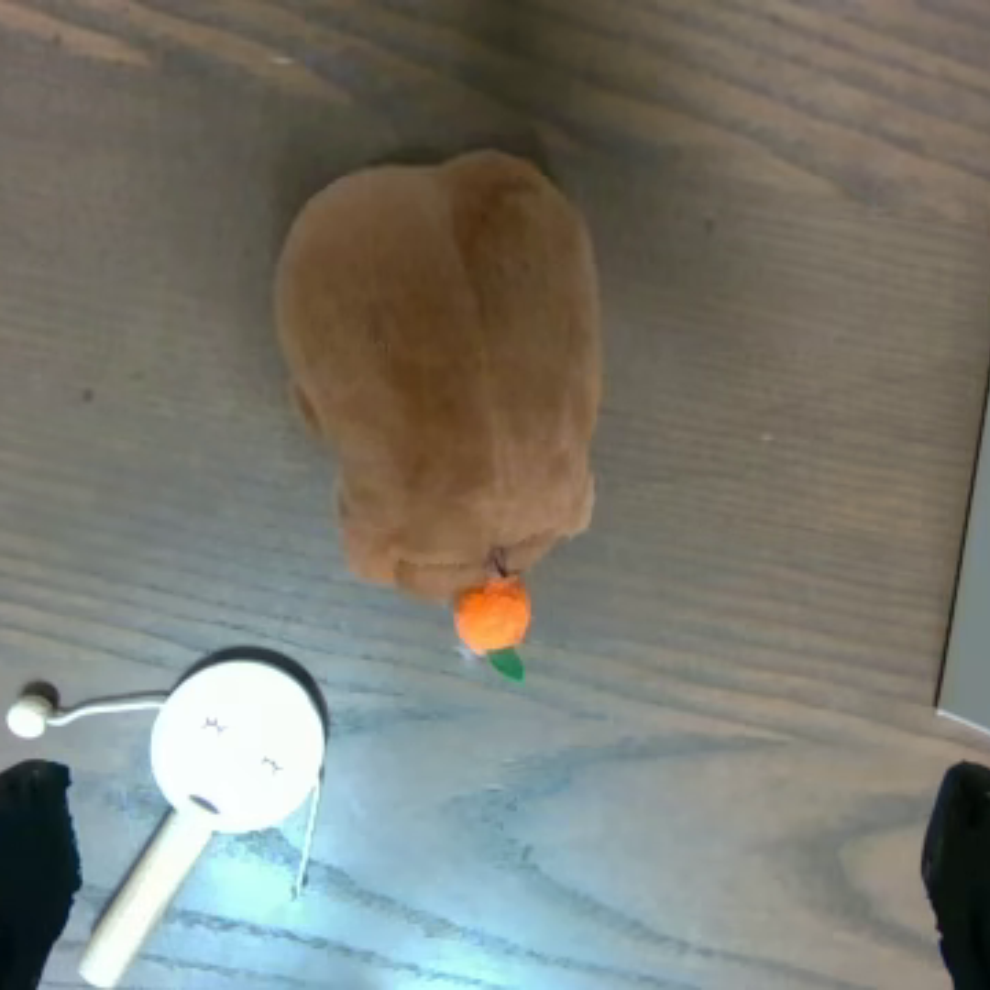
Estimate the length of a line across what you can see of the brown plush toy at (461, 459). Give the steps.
Physical size ≈ 12.3 cm
Edges: (416, 170), (491, 650)
Size in pixels = √((491 - 416)² + (650 - 170)²) = 486 px
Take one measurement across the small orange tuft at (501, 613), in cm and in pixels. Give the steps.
Physical size ≈ 1.9 cm
Edges: (458, 622), (528, 608)
Size in pixels = √((528 - 458)² + (622 - 608)²) = 71 px
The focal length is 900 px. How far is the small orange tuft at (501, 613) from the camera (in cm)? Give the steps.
Depth = focal length × physical size / size in pixels = 900 × 1.9 / 71 = 24.1 cm
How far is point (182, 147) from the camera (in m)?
0.27
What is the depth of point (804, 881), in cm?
29.8
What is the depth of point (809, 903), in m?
0.30
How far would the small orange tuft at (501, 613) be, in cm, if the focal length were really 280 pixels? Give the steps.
Depth = focal length × physical size / size in pixels = 280 × 1.9 / 71 = 7.5 cm
